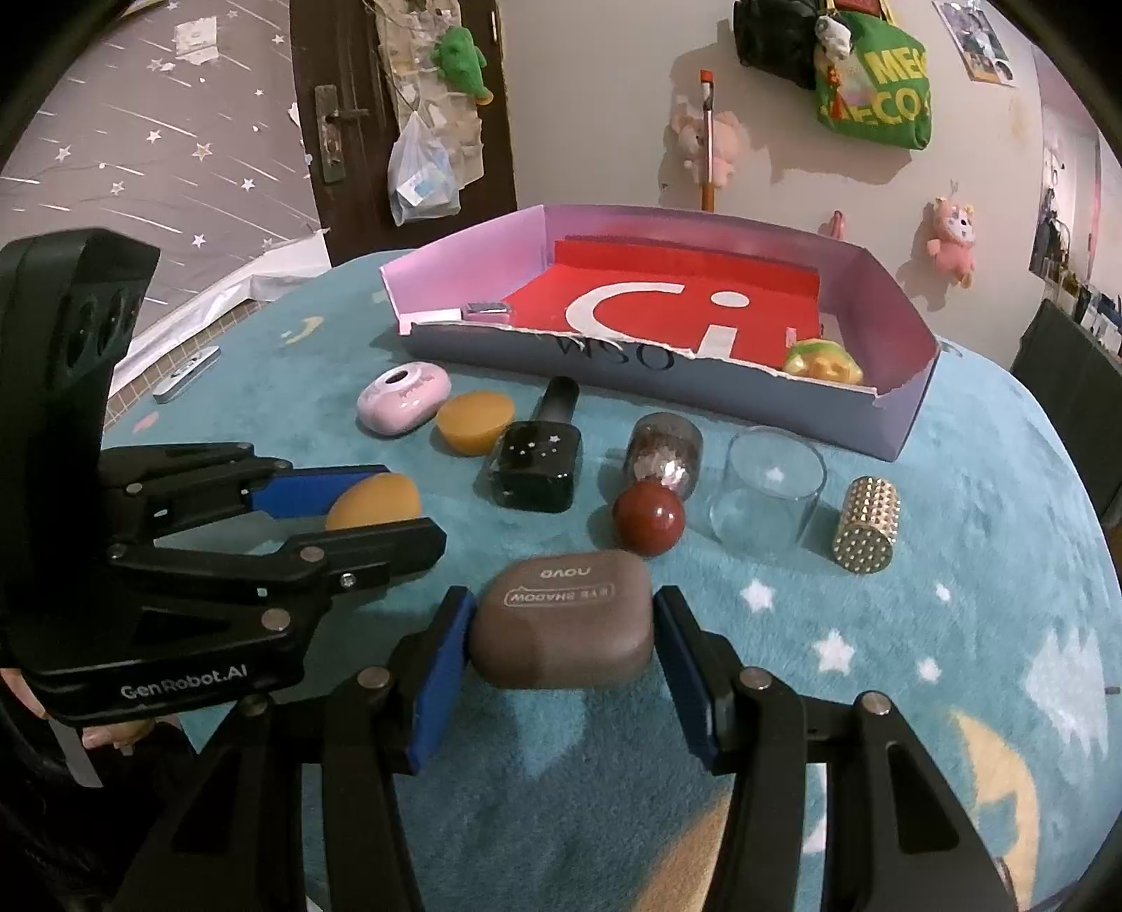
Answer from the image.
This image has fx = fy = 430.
To put the brown compact case seen at (562, 621) where the gold studded cylinder seen at (862, 539) is, should it go right or left in the photo?

right

if the fingers only open to 10 cm, is the brown compact case seen at (562, 621) narrow enough for them? Answer yes or no.

Yes.

Could you check if the dark red ball seen at (649, 514) is to the left or right of the gold studded cylinder seen at (862, 539) in this image?

left

